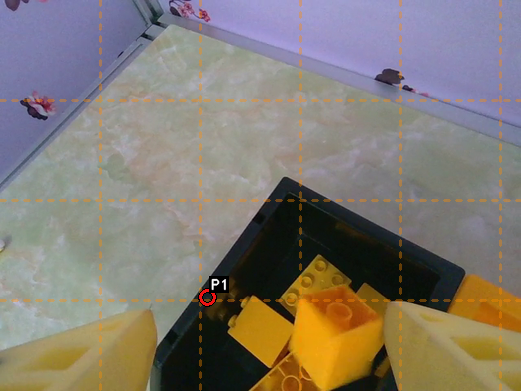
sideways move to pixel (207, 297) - left 3.5 cm
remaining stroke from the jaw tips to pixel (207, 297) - 8.0 cm
